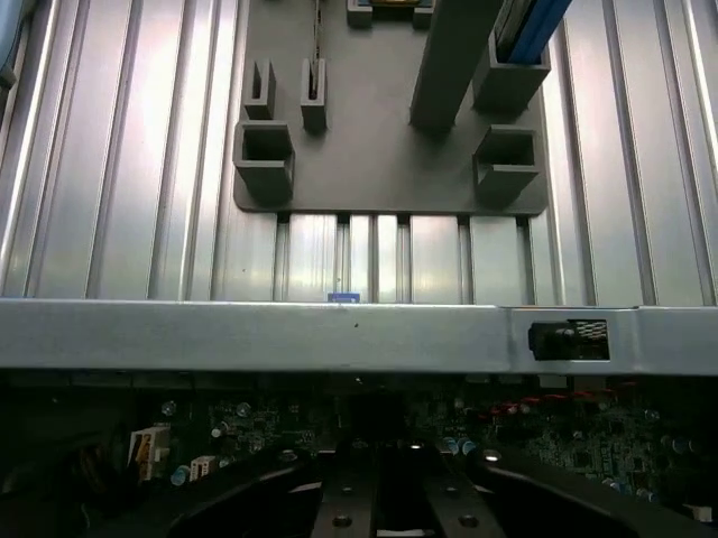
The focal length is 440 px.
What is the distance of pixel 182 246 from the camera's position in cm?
28.7

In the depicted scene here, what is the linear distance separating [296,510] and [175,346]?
0.153 ft

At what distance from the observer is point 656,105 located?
0.32 metres

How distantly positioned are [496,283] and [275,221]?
149mm

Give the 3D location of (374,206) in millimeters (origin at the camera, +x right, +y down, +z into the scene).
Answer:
(11, -44, 290)

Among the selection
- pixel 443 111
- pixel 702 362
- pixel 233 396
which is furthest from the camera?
pixel 443 111

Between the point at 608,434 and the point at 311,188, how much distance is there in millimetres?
229

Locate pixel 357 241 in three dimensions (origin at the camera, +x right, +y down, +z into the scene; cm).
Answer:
(0.0, -2.2, 28.9)

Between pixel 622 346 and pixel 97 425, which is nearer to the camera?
pixel 622 346

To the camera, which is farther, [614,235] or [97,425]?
[614,235]

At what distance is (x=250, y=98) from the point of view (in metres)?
0.28

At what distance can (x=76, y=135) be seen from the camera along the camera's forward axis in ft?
1.00

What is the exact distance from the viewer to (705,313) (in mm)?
109

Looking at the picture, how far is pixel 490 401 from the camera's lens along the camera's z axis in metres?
0.24

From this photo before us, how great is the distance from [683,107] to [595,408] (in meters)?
0.23

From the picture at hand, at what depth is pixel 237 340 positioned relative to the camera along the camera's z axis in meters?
0.10

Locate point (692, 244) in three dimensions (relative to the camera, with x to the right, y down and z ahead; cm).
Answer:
(22.3, -2.0, 29.0)

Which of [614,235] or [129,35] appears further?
[129,35]

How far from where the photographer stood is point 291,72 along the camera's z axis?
312mm

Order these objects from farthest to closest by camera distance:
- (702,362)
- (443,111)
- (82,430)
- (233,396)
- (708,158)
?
1. (708,158)
2. (443,111)
3. (233,396)
4. (82,430)
5. (702,362)

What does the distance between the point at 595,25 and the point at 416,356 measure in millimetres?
353

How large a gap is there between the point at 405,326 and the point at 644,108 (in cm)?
31.6

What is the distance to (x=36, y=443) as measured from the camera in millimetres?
166
